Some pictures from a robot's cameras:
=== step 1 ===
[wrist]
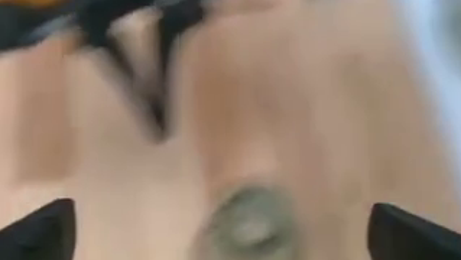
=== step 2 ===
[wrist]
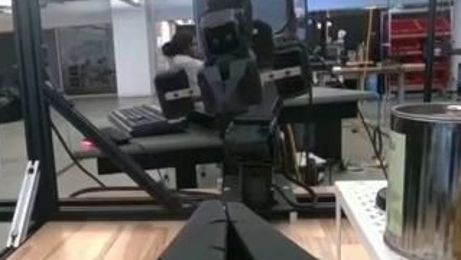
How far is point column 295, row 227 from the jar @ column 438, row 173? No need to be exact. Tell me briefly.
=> Just about 46 cm.
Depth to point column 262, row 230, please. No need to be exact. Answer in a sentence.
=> Point column 262, row 230 sits about 9 cm away.
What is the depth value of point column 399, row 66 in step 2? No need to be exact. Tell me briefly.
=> Roughly 479 cm.
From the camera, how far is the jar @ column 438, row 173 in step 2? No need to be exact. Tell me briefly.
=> Approximately 29 cm.
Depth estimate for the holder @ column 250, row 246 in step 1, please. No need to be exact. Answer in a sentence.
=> The camera is 30 cm from the holder @ column 250, row 246 in step 1.
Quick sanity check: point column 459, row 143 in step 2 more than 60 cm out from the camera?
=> No
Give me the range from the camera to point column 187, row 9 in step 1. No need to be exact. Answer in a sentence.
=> Its depth is about 25 cm.
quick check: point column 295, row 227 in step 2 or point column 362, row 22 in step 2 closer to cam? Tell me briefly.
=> Closer: point column 295, row 227 in step 2
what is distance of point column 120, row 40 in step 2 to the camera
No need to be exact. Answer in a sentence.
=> It's 445 cm away.
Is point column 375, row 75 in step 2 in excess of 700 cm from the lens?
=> No
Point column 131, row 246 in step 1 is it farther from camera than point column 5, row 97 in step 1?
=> No
